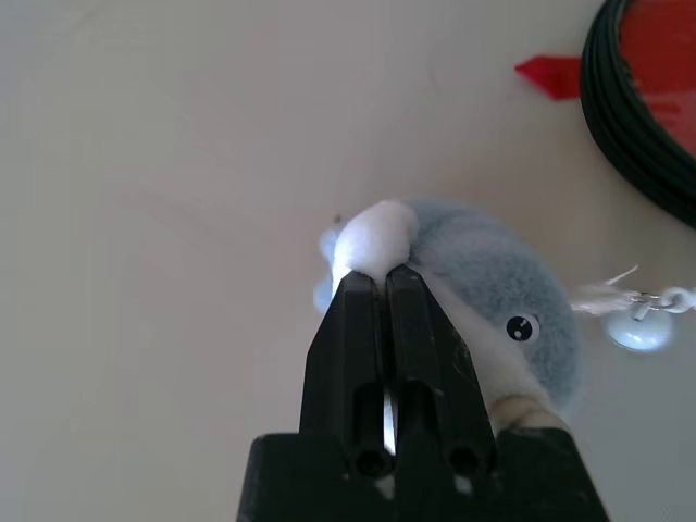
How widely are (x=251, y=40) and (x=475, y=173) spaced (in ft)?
0.572

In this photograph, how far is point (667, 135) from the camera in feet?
0.559

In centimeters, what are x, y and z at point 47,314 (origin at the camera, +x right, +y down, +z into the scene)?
(-14.8, 2.5, 20.9)

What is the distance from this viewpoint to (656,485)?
133 millimetres

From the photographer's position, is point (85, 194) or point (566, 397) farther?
point (85, 194)

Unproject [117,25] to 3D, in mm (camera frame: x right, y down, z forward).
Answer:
(-169, -173, 311)

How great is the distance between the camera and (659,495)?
132mm

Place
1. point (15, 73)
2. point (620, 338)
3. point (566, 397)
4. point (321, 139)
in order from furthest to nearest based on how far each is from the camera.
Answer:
point (15, 73) > point (321, 139) > point (620, 338) > point (566, 397)

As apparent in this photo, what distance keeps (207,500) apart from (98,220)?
0.157m

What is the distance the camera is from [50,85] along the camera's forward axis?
0.294 metres

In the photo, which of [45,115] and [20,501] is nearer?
[20,501]

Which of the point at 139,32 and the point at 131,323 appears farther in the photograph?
the point at 139,32

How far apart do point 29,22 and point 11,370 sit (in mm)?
292

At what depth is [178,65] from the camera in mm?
276

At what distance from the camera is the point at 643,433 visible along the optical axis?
14.0 centimetres

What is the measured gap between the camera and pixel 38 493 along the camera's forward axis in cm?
17.0

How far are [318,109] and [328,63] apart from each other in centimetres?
3.6

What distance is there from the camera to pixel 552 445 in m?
0.061

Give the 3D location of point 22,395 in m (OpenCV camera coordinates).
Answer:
(-0.147, 0.059, 0.192)

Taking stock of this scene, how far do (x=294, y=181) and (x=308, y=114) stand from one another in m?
0.044

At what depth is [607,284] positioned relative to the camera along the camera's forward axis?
164 mm

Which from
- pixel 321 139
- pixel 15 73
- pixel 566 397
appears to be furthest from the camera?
pixel 15 73

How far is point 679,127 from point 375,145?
0.130 metres
